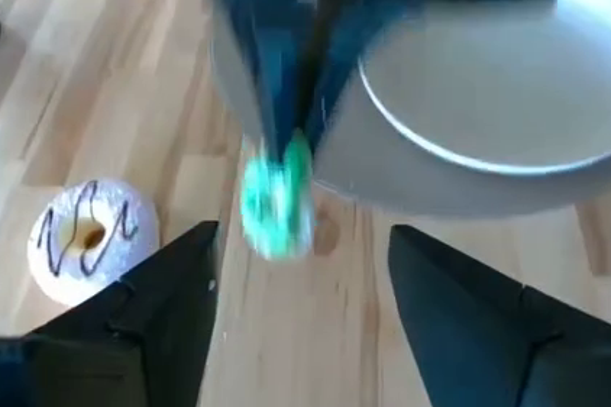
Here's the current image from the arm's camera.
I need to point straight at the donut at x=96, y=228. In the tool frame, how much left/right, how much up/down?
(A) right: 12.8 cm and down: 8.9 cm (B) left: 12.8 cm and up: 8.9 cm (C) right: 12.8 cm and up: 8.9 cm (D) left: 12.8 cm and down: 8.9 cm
(D)

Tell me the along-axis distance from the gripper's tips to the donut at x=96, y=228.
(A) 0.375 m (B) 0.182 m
(B)

